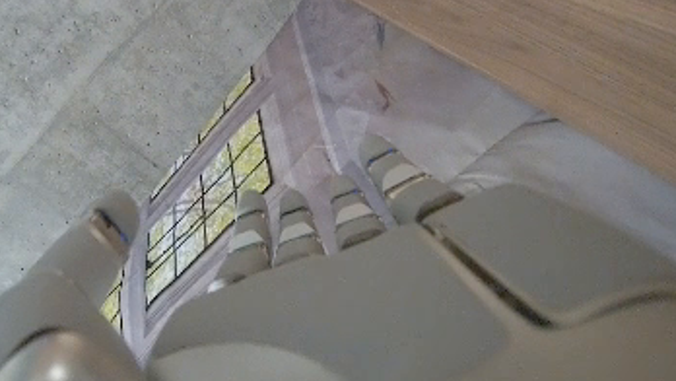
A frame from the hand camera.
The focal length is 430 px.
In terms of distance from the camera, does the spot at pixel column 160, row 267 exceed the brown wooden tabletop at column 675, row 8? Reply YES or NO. YES.
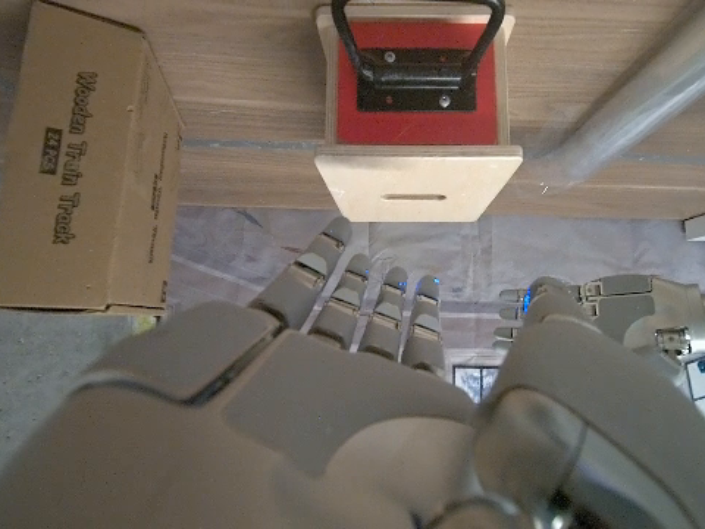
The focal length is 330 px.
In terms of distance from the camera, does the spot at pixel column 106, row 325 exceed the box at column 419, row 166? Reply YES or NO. YES.
